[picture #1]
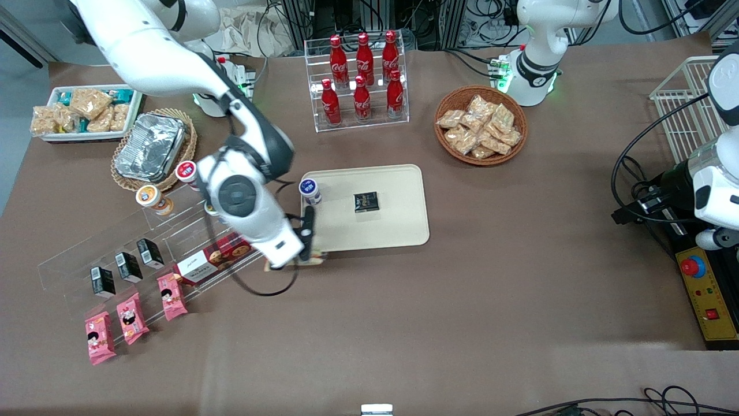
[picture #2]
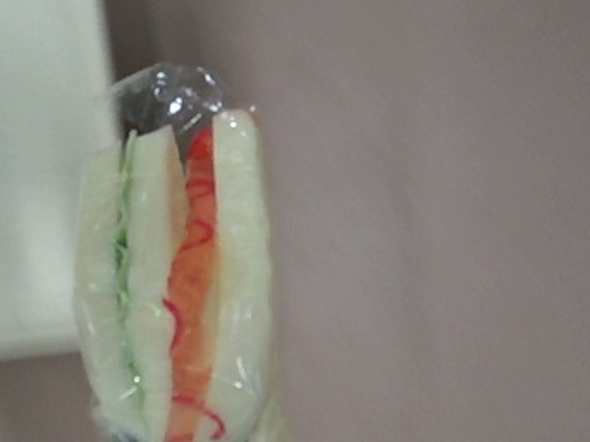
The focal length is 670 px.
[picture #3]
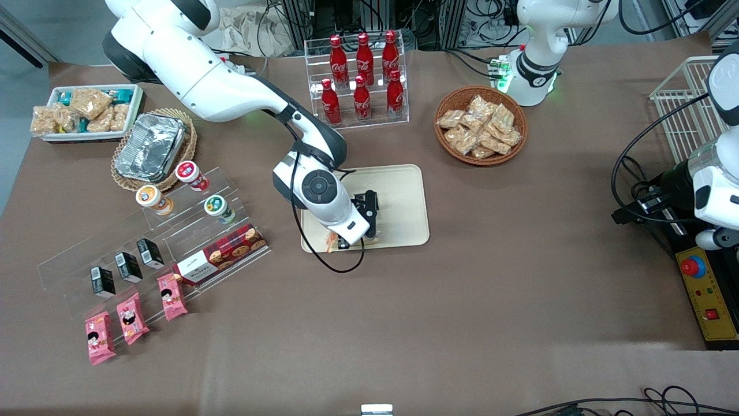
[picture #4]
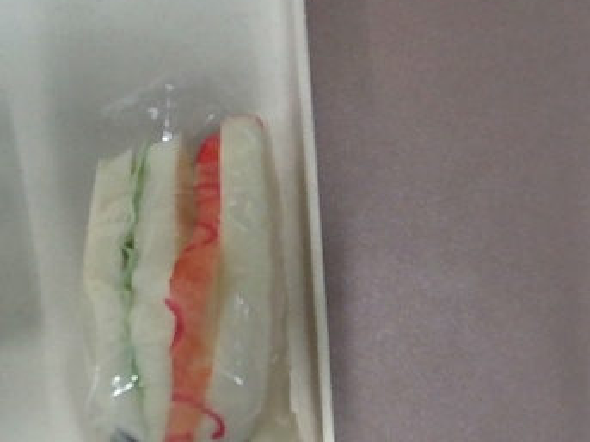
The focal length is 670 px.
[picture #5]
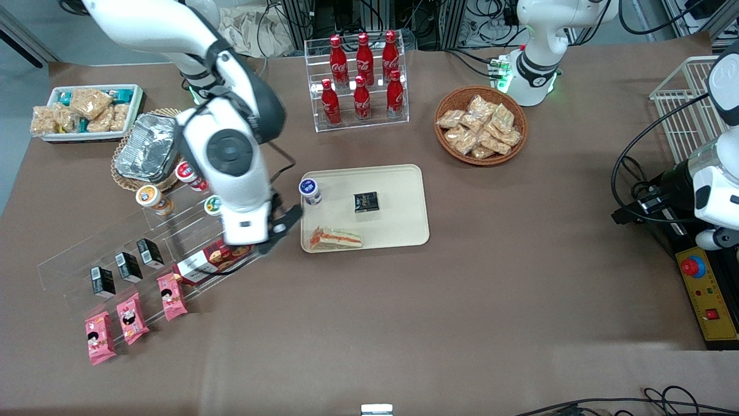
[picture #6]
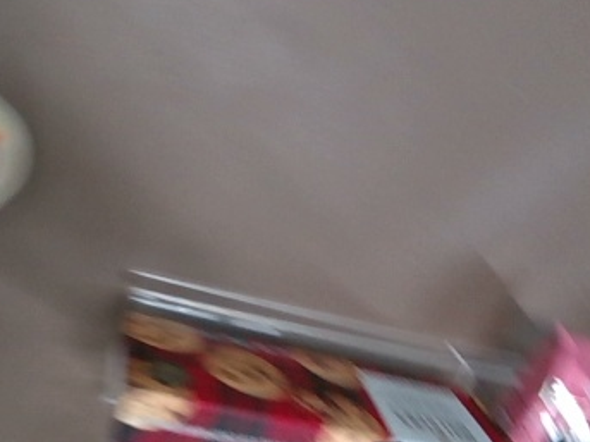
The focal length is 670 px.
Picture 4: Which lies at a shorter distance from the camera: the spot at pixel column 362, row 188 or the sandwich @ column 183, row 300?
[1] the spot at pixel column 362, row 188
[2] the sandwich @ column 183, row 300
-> [2] the sandwich @ column 183, row 300
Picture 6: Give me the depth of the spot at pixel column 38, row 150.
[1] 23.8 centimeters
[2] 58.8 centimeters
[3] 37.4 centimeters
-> [3] 37.4 centimeters
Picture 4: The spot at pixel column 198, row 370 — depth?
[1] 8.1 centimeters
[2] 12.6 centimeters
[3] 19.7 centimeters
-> [2] 12.6 centimeters
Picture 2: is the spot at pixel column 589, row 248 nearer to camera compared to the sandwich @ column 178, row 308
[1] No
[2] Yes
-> [1] No
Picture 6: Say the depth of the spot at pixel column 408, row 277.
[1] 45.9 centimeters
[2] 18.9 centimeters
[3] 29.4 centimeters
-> [1] 45.9 centimeters
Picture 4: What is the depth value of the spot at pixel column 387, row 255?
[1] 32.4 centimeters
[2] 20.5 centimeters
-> [2] 20.5 centimeters
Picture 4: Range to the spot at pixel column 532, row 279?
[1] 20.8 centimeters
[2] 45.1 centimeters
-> [1] 20.8 centimeters
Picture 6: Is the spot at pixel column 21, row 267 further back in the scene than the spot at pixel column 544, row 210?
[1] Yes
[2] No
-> [2] No
